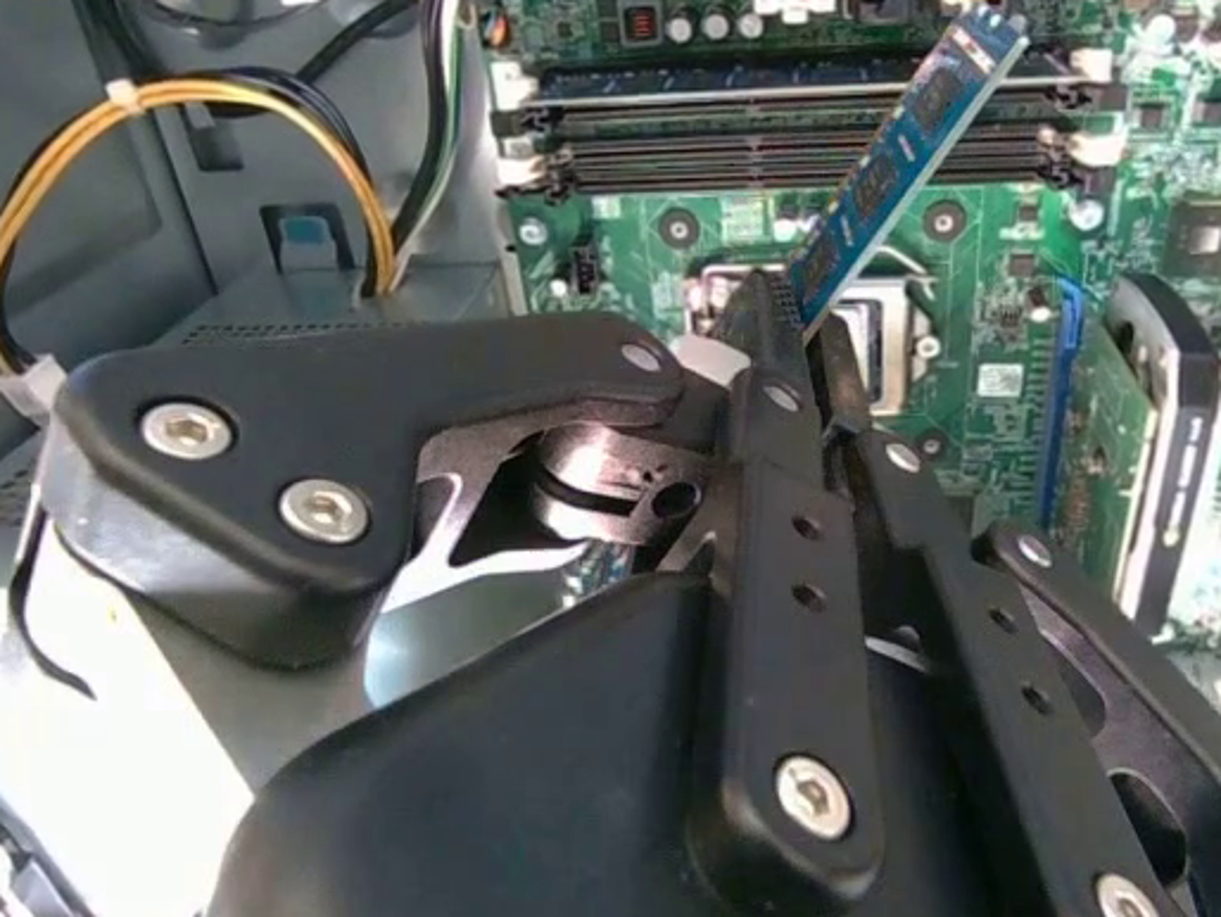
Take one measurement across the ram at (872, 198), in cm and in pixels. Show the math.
Real size ≈ 5.7 cm
Opposite edges: (798, 304), (1001, 17)
Apparent size = √((1001 - 798)² + (304 - 17)²) = 352 px
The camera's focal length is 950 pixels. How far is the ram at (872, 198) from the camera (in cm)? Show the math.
Depth = focal length × real size / apparent size = 950 × 5.7 / 352 = 15.4 cm
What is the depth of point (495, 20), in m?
0.236
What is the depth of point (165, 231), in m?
0.288
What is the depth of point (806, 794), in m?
0.066
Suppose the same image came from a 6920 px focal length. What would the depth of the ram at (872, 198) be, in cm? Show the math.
Depth = focal length × real size / apparent size = 6920 × 5.7 / 352 = 112.1 cm
